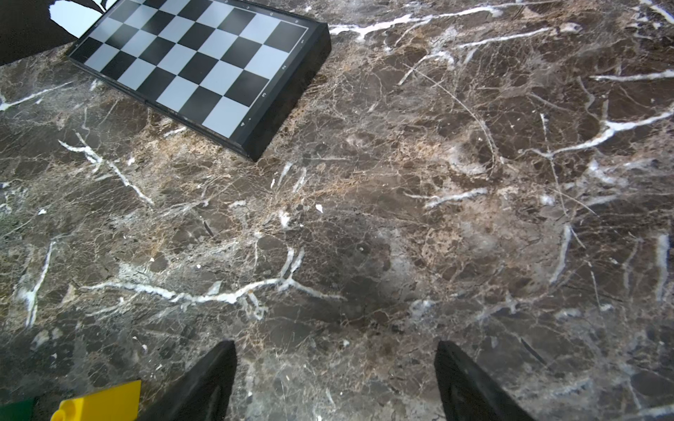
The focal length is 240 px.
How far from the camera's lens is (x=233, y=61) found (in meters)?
0.228

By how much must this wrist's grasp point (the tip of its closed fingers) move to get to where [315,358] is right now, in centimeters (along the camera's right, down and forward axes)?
(-1.3, 4.1, 6.9)

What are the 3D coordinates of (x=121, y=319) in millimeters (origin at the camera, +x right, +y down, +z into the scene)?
(-173, 79, 194)

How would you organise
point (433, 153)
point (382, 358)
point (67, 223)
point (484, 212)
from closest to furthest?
point (382, 358), point (484, 212), point (433, 153), point (67, 223)

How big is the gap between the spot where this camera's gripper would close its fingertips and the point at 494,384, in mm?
53

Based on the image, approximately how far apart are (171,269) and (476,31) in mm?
352

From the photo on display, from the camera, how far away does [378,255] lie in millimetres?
179

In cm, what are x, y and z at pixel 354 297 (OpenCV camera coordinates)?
(1.6, 5.5, 17.2)

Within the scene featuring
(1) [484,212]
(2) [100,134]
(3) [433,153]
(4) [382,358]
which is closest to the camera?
(4) [382,358]

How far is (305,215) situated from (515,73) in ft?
0.727

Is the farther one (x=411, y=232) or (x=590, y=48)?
(x=590, y=48)

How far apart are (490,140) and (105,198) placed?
0.361 metres

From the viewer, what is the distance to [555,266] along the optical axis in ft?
0.525

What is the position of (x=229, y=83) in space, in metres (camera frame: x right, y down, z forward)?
(-0.096, -0.115, 0.220)

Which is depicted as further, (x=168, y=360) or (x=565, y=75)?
(x=565, y=75)

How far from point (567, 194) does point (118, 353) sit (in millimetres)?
359

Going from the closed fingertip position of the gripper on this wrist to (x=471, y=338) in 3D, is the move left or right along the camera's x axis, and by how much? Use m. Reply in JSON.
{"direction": "right", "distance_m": 0.089}

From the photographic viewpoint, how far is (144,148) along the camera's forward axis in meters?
0.251

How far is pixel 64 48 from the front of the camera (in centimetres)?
33.5

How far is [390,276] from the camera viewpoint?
0.173 meters

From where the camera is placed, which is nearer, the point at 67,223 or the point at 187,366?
the point at 187,366

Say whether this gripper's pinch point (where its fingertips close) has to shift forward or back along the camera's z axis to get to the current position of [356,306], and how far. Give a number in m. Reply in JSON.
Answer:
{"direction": "forward", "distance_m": 0.075}

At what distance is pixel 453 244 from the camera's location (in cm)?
17.4

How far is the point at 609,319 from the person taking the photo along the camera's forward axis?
0.480 feet

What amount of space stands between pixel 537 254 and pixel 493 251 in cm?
2.8

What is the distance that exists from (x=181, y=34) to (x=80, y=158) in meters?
0.167

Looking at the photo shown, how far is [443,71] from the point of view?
225 mm
